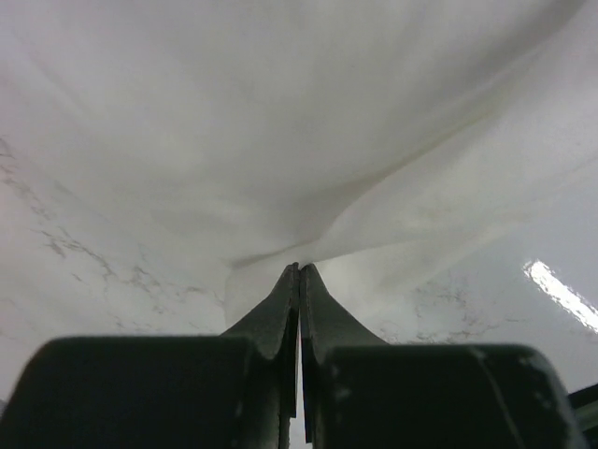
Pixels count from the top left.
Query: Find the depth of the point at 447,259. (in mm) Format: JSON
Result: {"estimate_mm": 175}
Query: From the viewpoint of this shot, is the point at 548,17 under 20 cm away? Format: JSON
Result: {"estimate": true}
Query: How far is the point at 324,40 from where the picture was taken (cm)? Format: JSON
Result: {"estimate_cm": 13.8}
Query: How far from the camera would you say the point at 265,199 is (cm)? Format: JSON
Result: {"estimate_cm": 17.6}
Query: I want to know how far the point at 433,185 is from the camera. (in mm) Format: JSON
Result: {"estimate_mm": 156}
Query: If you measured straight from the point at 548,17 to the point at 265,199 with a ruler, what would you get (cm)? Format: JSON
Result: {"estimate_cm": 12.8}
